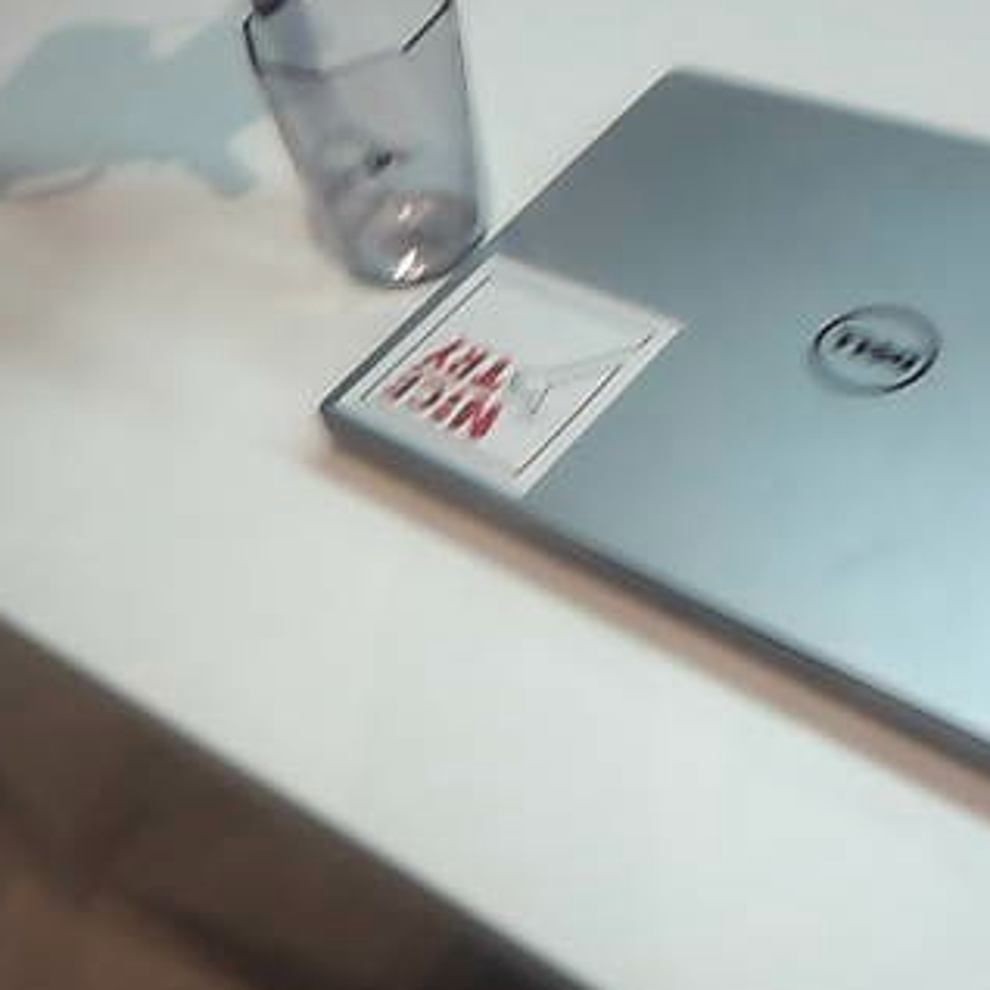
if the fingers only open to 9.9 cm, is the small round logo too wide for them?
no
To bring the white sticker to the small round logo, is the motion to the right or to the left in the image?
right
